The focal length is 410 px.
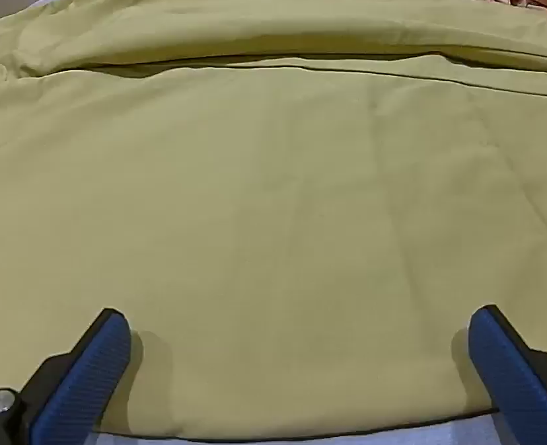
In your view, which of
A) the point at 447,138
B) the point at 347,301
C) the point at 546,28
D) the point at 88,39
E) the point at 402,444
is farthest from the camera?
the point at 546,28

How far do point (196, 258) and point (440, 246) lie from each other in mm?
83

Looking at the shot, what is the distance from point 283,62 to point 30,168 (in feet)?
0.502

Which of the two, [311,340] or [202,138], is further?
[202,138]

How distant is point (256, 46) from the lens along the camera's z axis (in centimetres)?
23.3

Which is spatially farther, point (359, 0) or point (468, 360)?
point (359, 0)

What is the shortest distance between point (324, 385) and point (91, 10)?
37.8 cm

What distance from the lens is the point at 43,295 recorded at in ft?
0.406

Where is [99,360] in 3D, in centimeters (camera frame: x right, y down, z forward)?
(-4.4, 3.5, 9.1)

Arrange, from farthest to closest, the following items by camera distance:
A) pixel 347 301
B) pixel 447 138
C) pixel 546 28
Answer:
1. pixel 546 28
2. pixel 447 138
3. pixel 347 301

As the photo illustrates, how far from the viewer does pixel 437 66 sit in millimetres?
220

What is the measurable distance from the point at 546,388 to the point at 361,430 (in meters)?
0.050

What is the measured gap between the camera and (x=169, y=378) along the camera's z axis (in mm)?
106

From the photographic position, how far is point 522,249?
0.127 meters

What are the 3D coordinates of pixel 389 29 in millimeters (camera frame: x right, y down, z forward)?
(73, -123, 230)

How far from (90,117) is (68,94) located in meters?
0.038

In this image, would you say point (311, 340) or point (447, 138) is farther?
point (447, 138)

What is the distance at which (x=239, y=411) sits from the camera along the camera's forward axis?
0.326 feet

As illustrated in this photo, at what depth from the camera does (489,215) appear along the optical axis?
0.457 ft

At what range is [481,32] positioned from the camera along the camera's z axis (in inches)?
9.21

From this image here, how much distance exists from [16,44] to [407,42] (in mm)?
330

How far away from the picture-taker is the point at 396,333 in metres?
0.112

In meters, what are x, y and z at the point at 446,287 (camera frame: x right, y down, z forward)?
(0.055, 0.021, 0.120)
